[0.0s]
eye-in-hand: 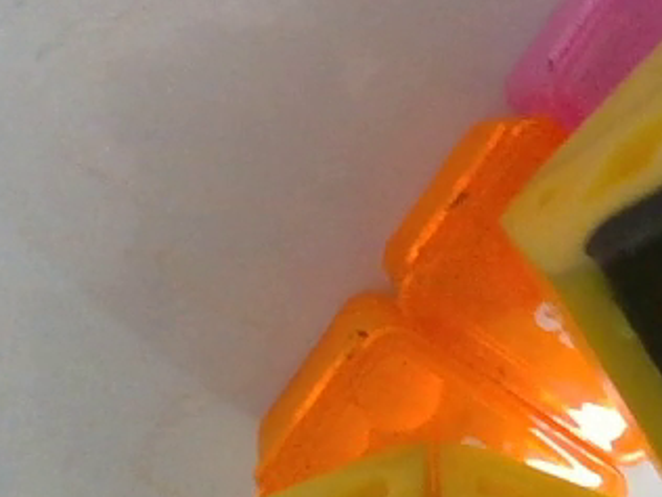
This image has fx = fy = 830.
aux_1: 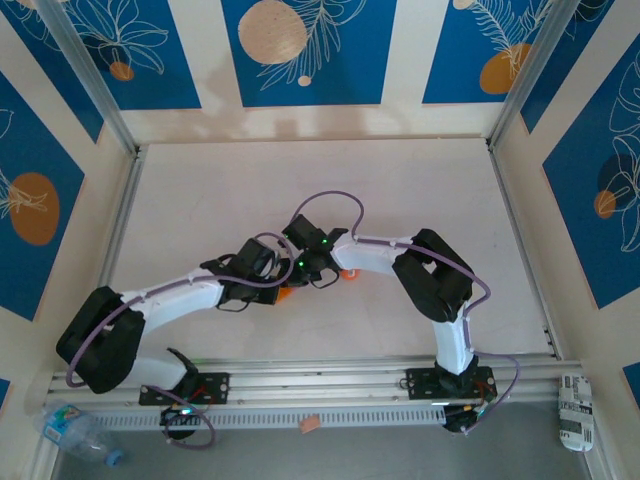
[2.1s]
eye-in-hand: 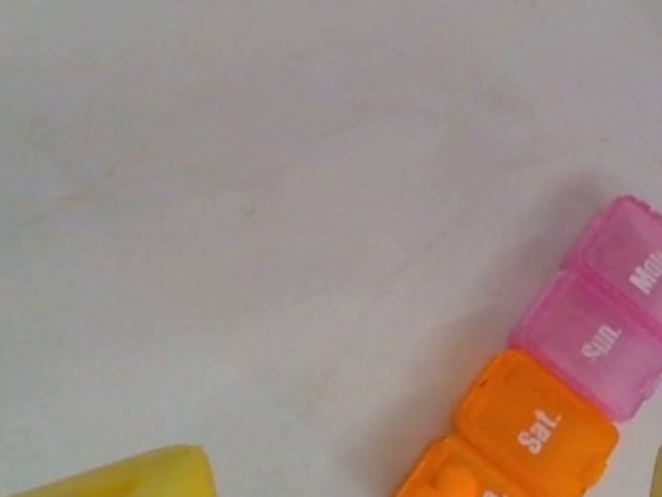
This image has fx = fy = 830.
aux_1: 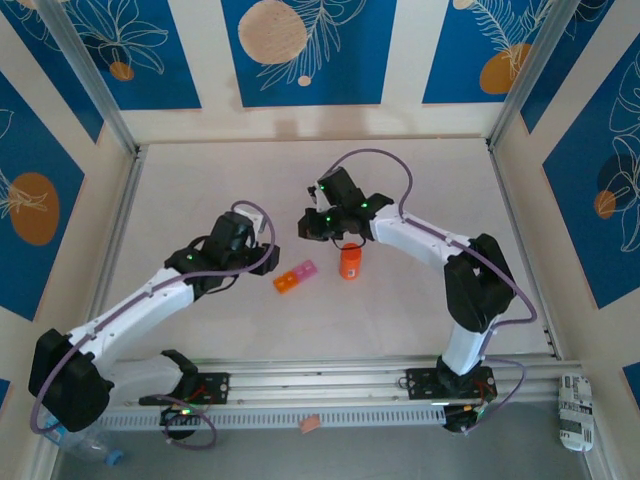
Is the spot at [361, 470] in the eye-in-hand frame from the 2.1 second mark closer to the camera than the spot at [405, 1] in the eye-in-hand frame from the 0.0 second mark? No
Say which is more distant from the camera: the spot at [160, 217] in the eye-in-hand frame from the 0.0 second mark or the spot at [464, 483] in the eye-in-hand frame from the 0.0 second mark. The spot at [160, 217] in the eye-in-hand frame from the 0.0 second mark
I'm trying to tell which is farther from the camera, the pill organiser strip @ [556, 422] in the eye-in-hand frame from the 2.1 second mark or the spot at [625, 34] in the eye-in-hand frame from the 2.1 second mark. The spot at [625, 34] in the eye-in-hand frame from the 2.1 second mark
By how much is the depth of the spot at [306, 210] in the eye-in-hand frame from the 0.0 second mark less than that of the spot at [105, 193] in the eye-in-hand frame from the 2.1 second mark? 13.5 cm
